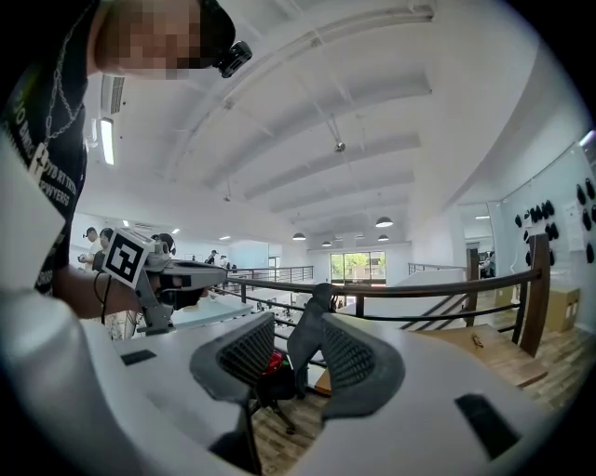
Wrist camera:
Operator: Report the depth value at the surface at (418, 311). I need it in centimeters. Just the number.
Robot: 160.8
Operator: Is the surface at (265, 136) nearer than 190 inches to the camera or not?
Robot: yes
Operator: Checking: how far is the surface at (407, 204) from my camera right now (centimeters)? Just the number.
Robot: 456.3
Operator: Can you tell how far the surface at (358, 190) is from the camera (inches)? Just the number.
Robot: 167.7
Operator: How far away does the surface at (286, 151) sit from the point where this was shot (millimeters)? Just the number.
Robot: 2892
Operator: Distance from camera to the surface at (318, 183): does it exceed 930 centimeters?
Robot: no
